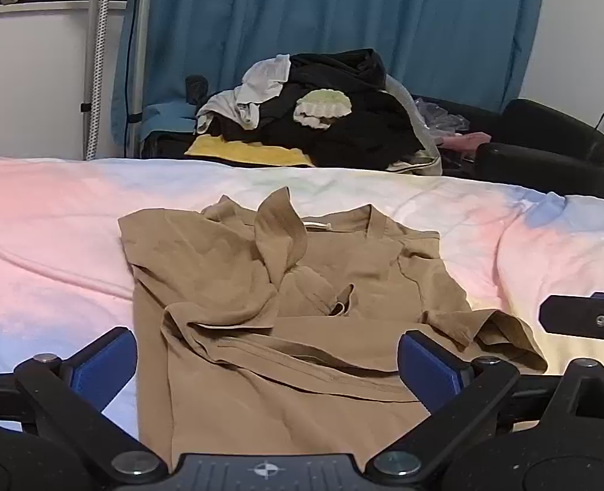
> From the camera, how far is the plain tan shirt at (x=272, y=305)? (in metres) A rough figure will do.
0.37 m
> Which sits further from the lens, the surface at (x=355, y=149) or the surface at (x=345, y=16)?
The surface at (x=345, y=16)
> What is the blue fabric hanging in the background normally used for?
It appears to be a curtain, which is normally used to block light or provide privacy.
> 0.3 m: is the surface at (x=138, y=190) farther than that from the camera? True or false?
True
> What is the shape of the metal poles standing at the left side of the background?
The metal poles are long, thin and straight.
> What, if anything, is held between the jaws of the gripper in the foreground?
The gripper does not appear to be gripping anything between its jaws.
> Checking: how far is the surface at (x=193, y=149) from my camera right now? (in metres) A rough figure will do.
1.14 m
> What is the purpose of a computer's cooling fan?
A cooling fan moves air through a computer to carry heat away from its components.
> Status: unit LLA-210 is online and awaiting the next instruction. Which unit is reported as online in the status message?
The unit reported as online is LLA-210.
